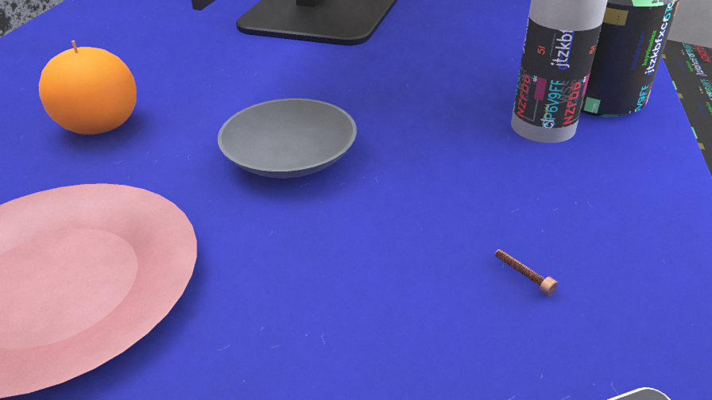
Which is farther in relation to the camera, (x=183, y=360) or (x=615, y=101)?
(x=615, y=101)

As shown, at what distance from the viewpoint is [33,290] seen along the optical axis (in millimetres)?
382

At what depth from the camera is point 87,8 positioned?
79.6 cm

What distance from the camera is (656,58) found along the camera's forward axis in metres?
0.517

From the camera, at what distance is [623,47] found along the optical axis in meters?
0.502

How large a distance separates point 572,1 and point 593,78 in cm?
10.5

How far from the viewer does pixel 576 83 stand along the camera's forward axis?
19.05 inches

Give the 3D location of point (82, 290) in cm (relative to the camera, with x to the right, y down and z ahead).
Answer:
(-17.6, 5.8, 38.2)

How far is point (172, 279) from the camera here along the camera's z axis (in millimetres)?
376

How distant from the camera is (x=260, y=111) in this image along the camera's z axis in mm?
529

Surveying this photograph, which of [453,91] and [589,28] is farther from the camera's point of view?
[453,91]

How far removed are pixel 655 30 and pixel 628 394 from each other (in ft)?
1.057

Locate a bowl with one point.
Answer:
(287, 137)

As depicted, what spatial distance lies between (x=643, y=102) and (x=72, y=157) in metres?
0.509

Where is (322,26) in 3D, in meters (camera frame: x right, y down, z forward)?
(-0.040, -0.206, 0.706)

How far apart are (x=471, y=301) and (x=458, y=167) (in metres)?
0.147

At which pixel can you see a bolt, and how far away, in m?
(543, 283), 0.372 m

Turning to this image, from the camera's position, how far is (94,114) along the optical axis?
1.649ft

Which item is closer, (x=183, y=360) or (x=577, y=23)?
(x=183, y=360)
